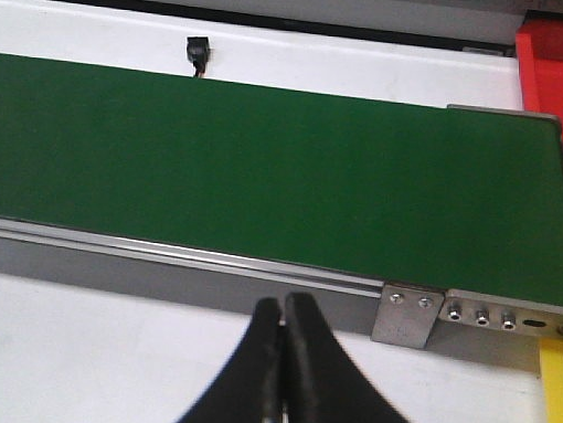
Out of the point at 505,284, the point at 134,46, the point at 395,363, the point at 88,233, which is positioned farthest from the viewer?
the point at 134,46

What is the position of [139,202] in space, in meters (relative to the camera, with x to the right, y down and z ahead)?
(-0.087, -0.005, 0.333)

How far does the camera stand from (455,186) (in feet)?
1.119

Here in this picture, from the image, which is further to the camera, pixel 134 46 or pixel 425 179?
pixel 134 46

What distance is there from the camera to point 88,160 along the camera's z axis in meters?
0.354

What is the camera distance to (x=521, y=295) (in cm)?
29.4

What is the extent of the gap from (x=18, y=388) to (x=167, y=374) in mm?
88

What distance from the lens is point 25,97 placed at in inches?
15.42

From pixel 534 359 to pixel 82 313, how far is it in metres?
0.291

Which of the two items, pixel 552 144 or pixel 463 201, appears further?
pixel 552 144

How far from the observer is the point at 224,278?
331mm

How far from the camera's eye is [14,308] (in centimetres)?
36.7

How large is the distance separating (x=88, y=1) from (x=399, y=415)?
0.623 metres

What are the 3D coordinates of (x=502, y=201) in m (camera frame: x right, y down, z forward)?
(0.135, -0.006, 0.334)

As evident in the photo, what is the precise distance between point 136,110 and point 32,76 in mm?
92

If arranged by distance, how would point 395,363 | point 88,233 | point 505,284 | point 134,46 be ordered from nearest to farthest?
1. point 505,284
2. point 88,233
3. point 395,363
4. point 134,46

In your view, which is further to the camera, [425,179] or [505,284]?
[425,179]

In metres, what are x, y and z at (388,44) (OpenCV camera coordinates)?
(0.107, -0.168, 0.543)

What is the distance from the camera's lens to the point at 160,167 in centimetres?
35.1

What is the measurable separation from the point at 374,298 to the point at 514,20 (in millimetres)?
337

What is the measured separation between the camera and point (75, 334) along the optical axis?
35.5cm

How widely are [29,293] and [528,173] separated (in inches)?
13.33

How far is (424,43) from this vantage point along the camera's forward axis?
0.543 m
